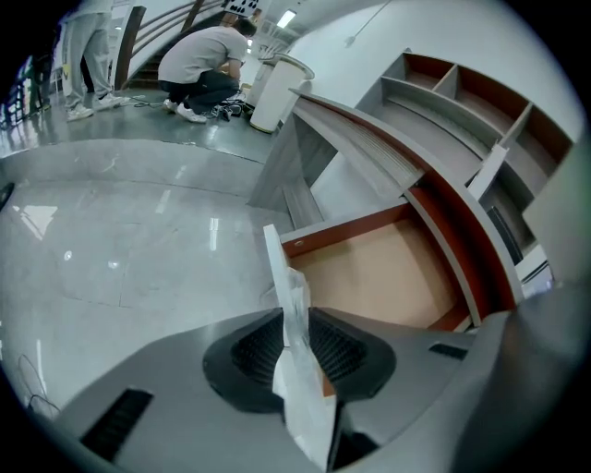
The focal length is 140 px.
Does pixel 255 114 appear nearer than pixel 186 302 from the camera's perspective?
No

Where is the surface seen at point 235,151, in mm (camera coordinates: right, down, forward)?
(-358, -532, 740)

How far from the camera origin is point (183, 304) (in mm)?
448

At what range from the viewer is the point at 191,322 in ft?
1.400

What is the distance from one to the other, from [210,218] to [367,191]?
86.0cm

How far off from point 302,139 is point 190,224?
0.739 m

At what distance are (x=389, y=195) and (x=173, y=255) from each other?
80.1cm

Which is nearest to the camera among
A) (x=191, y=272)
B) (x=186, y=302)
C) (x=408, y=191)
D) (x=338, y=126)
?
(x=408, y=191)

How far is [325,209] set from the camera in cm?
84.7

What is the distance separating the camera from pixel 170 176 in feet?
2.139

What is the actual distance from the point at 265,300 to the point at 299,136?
830mm

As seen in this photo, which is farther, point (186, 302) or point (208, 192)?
point (208, 192)

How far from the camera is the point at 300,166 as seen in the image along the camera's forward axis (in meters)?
0.759

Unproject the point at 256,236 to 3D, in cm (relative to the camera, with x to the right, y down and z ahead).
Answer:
(-23.1, -0.2, 82.9)

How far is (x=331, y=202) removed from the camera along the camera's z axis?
2.666ft

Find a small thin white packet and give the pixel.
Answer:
(293, 294)

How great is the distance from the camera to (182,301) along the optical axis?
45.1 cm

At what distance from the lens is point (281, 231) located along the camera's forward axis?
3.155 ft
